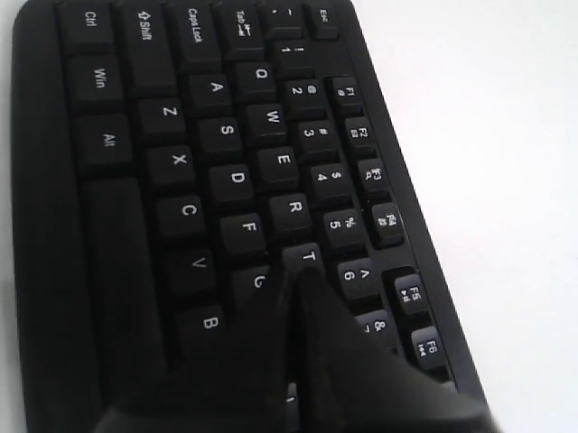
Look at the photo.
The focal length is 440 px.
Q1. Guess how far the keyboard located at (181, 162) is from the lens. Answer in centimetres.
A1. 15.7cm.

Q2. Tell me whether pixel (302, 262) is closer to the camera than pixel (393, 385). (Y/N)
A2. N.

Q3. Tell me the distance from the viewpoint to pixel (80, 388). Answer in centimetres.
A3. 13.0cm.

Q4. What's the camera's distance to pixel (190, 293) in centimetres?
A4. 14.3cm.

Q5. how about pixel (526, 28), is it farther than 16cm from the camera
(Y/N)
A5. Y.

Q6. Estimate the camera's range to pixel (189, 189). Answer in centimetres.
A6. 15.6cm.

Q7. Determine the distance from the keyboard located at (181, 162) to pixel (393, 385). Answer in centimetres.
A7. 11.4cm.

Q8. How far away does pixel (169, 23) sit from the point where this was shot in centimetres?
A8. 17.6cm.

